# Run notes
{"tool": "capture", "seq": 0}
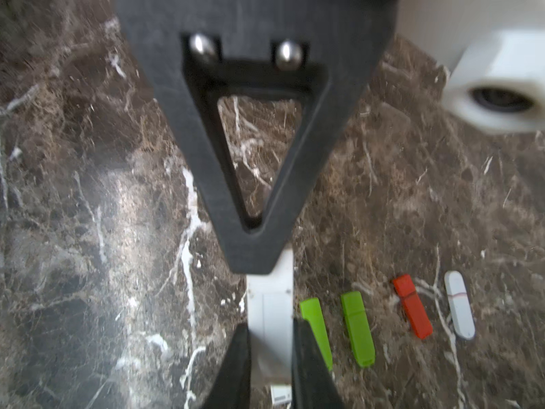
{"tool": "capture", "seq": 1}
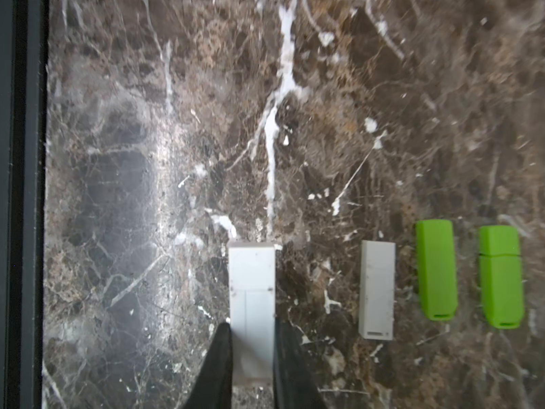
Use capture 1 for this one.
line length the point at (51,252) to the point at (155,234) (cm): 7.0
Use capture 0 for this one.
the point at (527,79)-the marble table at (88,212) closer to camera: point at (527,79)
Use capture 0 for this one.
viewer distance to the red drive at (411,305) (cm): 22.4
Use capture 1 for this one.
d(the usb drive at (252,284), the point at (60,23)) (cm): 20.9
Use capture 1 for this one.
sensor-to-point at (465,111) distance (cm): 16.6
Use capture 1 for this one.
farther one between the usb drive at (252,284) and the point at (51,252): point at (51,252)
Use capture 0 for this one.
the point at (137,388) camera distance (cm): 18.6
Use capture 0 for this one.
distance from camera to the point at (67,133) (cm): 21.6
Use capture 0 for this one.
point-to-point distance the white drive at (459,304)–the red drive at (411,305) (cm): 5.4
